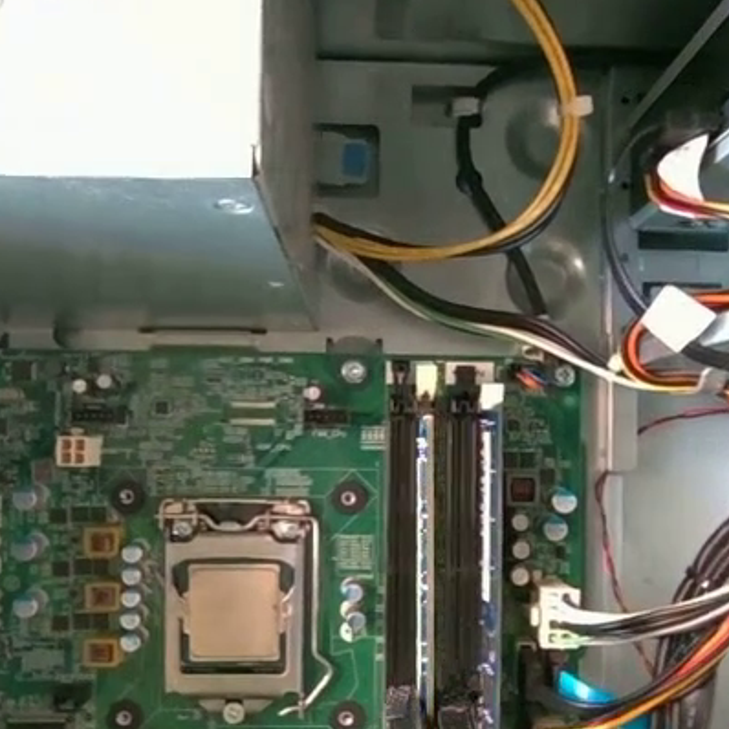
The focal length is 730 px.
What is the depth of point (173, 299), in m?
0.204
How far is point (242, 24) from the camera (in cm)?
10.8
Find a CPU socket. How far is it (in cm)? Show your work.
Location: (242, 561)
Endpoints: (239, 500), (239, 700)
Span in the image = 700 - 500 = 200 px
True span ≈ 6.7 cm
Distance = focal length · true span / span in the image = 730 · 6.7 / 200 = 24.5 cm
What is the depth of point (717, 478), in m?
0.270
